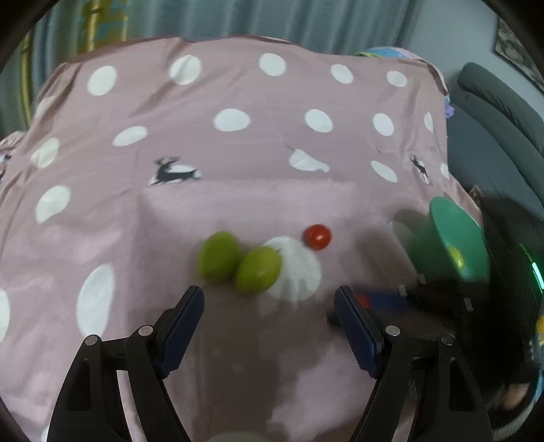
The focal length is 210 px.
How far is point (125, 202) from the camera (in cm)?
18.0
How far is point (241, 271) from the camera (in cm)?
16.4
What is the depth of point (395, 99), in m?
0.439
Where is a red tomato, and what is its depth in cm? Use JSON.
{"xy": [318, 235], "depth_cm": 21.3}
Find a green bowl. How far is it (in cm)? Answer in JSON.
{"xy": [431, 255], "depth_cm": 17.8}
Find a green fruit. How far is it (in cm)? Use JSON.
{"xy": [220, 255], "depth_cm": 16.5}
